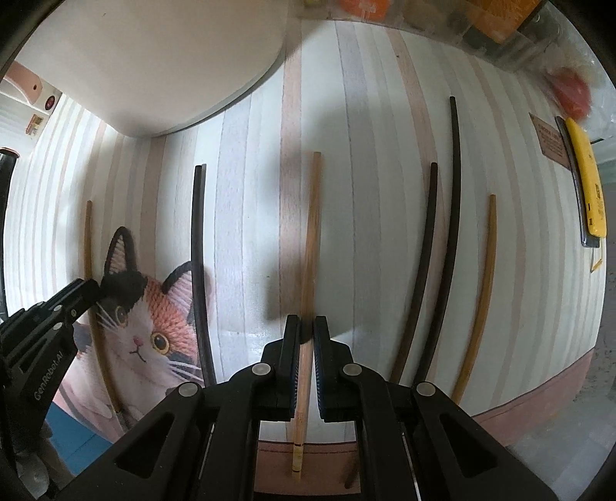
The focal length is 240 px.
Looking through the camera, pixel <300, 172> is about 136 mm away.
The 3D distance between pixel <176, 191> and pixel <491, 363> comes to 274 mm.
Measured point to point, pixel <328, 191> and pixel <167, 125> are 121 mm apart.
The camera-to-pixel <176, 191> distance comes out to 137 mm.
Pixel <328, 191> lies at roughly 136 mm from the camera.
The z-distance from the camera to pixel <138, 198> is 137 mm.
